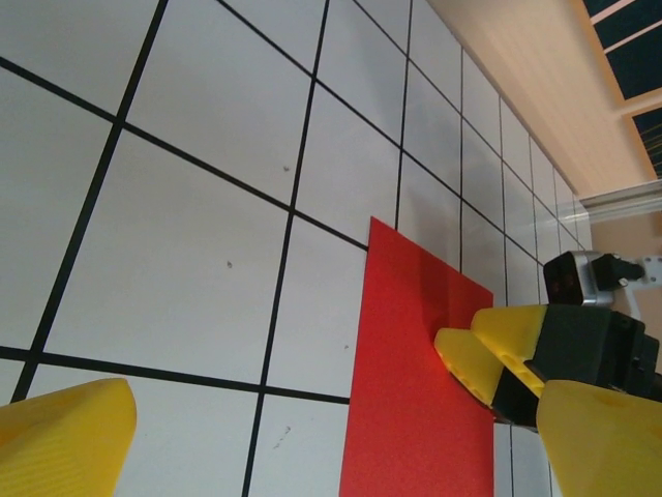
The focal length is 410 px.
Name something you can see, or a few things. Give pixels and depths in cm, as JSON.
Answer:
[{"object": "sheet", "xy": [414, 405], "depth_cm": 29.1}]

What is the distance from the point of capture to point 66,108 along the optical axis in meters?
0.163

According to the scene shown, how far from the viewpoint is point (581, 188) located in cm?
78.0

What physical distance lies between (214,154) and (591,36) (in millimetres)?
506

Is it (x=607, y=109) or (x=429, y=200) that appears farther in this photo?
(x=607, y=109)

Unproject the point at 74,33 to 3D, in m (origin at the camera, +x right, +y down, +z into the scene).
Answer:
(-0.107, -0.091, 0.170)

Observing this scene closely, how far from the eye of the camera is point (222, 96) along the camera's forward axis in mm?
219

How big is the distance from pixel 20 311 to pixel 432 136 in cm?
34.0

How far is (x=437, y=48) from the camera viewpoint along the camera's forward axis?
42.1 centimetres

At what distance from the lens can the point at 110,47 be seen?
18.0cm

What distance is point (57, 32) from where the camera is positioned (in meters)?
0.166

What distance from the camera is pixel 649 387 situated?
22.5 centimetres

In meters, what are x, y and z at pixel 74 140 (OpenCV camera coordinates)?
(-0.102, -0.045, 0.163)

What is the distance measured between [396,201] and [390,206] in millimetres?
11

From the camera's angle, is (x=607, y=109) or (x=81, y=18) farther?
(x=607, y=109)

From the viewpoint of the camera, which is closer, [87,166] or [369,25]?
[87,166]

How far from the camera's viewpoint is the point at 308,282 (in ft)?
0.788

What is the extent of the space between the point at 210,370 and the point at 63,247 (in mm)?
80
